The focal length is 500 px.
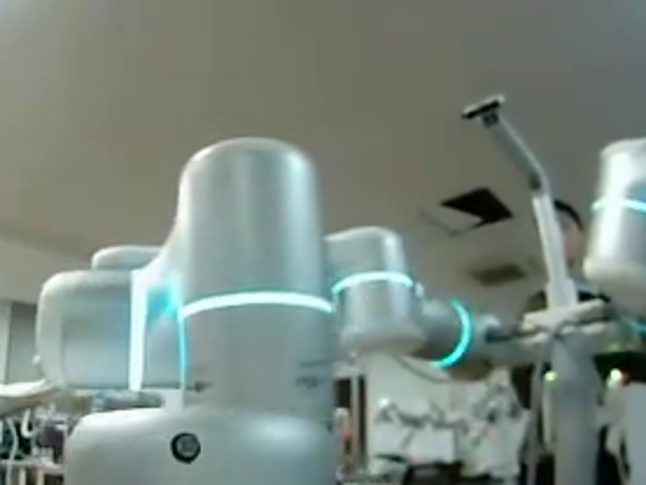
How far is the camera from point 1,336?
4.001 m

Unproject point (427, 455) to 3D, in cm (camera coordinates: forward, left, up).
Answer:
(351.7, -86.9, -158.5)

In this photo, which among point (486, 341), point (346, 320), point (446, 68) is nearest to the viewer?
point (346, 320)

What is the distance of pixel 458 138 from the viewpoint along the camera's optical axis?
2.733 m

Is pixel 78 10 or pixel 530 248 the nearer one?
pixel 78 10

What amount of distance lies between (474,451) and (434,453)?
70.8 cm

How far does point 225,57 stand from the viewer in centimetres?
214.8

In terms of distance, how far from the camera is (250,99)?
2434 mm

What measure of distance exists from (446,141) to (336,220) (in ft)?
3.843

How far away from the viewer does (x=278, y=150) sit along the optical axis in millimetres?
326

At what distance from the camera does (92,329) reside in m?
0.358

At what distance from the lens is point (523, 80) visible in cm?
225.6

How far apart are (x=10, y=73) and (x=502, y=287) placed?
4.504 m

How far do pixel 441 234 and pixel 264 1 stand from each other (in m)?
2.417

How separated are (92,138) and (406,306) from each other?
94.48 inches

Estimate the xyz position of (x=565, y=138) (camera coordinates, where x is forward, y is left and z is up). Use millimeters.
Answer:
(2639, -1442, 667)

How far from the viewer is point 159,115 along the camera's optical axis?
246.5 cm

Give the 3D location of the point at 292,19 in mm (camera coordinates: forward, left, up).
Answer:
(1973, 82, 961)

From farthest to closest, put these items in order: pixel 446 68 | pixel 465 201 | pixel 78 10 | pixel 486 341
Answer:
pixel 465 201, pixel 446 68, pixel 78 10, pixel 486 341

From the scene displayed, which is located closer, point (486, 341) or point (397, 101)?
point (486, 341)

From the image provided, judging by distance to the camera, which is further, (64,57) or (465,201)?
(465,201)

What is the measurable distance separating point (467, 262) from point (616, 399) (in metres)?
3.536

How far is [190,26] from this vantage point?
1.950 metres
